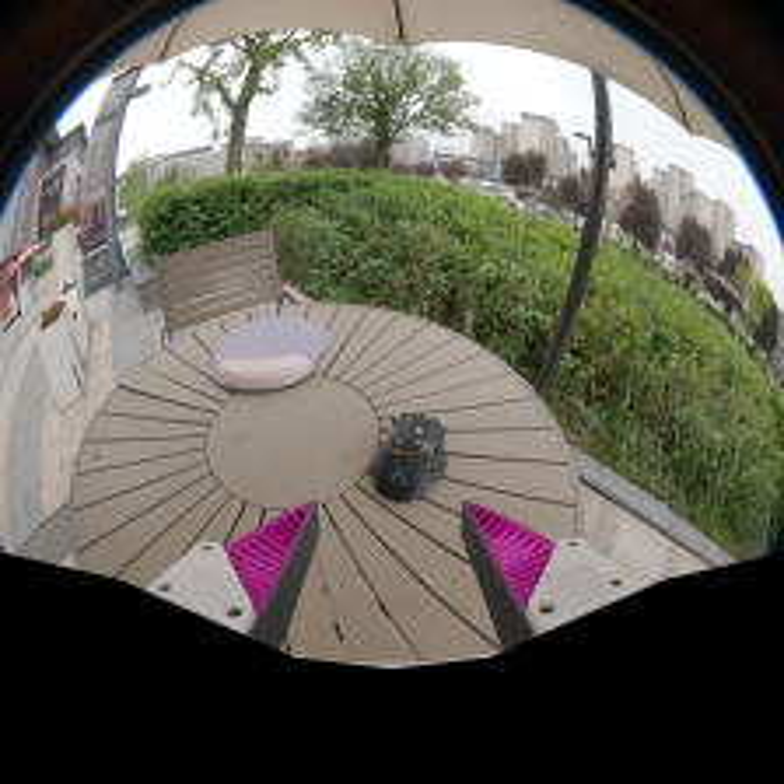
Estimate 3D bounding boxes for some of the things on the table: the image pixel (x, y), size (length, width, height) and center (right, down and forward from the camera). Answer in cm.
1. black computer mouse: [414, 456], [11.2, 7.7, 4.2], [2.5, 7.8, 36.2] cm

